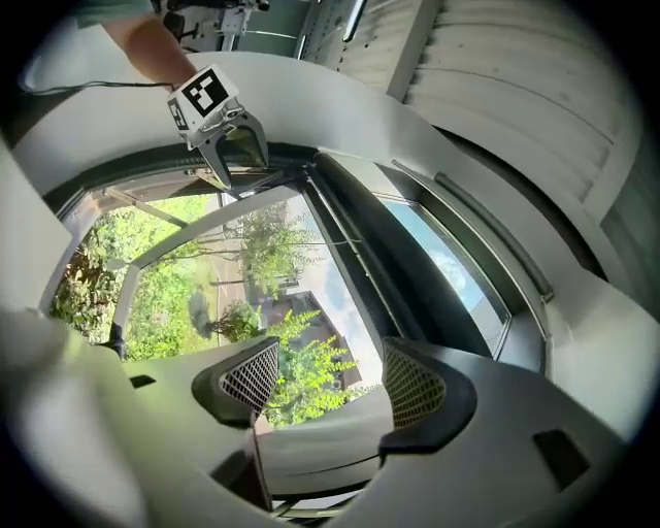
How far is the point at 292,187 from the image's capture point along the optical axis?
46.1 cm

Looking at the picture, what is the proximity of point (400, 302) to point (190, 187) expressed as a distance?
594 mm

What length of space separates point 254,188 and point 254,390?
0.504 m

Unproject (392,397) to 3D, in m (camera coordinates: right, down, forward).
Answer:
(0.039, 0.082, 0.073)

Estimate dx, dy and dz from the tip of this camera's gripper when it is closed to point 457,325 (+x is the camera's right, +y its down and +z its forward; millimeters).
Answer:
(156, 21, 38)

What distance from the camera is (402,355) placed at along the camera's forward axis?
68 millimetres

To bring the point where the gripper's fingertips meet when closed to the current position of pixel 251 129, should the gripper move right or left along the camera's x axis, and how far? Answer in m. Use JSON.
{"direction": "left", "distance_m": 0.125}

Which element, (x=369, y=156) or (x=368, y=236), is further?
(x=369, y=156)

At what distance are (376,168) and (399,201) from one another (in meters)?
0.266

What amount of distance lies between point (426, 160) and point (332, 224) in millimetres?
619

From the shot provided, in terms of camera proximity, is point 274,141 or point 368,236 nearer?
point 368,236

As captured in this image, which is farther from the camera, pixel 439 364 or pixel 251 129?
pixel 251 129

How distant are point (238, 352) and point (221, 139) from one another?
29.3 centimetres

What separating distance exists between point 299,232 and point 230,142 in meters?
0.312

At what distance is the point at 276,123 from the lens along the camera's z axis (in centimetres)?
33.2

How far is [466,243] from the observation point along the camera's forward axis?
0.627m

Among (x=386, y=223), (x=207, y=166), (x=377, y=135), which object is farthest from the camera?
(x=377, y=135)

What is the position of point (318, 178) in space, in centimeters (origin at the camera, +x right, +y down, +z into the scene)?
(-2.5, -21.0, 37.4)

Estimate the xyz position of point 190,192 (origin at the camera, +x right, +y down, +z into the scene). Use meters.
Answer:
(-0.419, -0.209, 0.365)

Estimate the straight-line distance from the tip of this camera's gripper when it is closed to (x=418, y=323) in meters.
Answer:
0.129

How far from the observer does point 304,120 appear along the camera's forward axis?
348 mm

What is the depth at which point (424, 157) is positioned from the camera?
557 mm

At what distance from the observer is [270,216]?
0.443 meters

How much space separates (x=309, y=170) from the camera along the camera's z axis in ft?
1.355

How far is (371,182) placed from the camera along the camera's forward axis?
1.969ft

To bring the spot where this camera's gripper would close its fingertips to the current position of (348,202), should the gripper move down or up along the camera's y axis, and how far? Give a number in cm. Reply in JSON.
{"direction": "up", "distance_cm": 16.7}

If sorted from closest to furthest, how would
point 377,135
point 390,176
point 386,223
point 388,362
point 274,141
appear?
point 388,362 → point 386,223 → point 274,141 → point 377,135 → point 390,176
